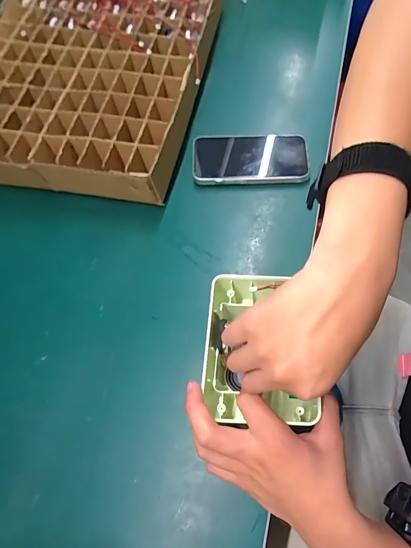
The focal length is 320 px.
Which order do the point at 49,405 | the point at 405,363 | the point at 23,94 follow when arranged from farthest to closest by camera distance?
the point at 23,94, the point at 405,363, the point at 49,405

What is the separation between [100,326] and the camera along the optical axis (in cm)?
37.0

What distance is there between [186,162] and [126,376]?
0.930 feet

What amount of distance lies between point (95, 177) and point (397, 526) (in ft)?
1.579

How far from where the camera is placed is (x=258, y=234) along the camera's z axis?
40.3 centimetres

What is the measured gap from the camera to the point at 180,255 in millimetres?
404

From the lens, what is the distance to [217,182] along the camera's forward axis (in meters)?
0.444

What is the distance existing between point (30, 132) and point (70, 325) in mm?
236

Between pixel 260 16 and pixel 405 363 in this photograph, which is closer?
pixel 405 363

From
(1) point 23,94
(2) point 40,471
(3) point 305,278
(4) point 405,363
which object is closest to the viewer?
(3) point 305,278

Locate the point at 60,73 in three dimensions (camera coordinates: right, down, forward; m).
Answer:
(-0.171, -0.243, 0.537)

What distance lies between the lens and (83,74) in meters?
0.526

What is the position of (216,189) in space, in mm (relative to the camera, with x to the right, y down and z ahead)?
(24, -99, 450)

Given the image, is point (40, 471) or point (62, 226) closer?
point (40, 471)

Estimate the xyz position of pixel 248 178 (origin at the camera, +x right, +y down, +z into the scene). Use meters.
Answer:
(0.063, -0.111, 0.436)

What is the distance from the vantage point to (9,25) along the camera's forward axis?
59.9 centimetres

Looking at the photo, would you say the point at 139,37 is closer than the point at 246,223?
No

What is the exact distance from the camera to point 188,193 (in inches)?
17.83

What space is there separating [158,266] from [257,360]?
0.215 m

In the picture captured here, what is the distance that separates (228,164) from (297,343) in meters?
0.316

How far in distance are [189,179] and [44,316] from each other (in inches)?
9.28

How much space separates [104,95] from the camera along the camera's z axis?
498 millimetres

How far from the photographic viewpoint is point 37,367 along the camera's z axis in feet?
1.176
